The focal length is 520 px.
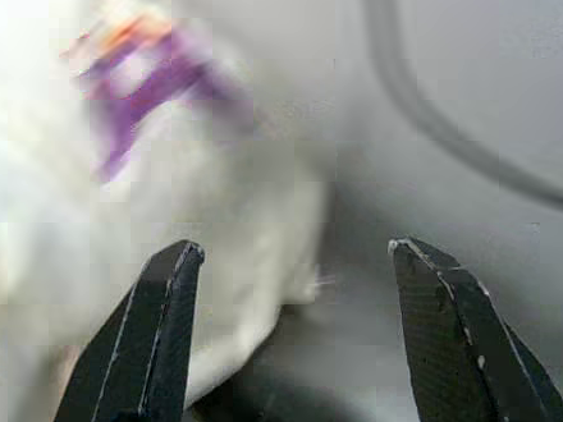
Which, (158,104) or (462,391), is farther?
(158,104)

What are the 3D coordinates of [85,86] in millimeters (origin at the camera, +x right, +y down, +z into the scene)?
(-122, -77, 319)

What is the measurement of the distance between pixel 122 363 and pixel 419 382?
0.05 meters

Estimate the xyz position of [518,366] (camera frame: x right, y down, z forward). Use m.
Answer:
(0.033, 0.022, 0.075)

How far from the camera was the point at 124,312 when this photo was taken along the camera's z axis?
0.266ft

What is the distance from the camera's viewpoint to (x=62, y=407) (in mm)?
68

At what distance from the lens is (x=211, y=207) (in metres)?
0.34

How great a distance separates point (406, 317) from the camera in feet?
0.35

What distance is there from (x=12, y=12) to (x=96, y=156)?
13.5 centimetres

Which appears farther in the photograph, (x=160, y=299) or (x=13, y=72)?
(x=13, y=72)

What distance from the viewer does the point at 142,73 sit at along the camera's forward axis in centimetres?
34.6

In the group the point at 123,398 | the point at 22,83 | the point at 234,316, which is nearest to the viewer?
the point at 123,398

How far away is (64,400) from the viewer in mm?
69

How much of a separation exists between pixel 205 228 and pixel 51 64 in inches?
5.57

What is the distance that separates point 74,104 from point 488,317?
28.5 cm

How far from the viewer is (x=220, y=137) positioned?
1.189ft

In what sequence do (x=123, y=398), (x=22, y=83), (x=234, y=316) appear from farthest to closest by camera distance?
1. (x=234, y=316)
2. (x=22, y=83)
3. (x=123, y=398)

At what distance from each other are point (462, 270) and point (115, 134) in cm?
25.5

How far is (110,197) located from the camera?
0.966 ft

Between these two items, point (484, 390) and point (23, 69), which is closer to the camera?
point (484, 390)

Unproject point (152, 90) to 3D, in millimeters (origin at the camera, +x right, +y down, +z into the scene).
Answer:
(-84, -79, 339)

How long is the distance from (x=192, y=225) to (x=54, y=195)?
0.09 m

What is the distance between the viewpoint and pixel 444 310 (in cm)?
8.6
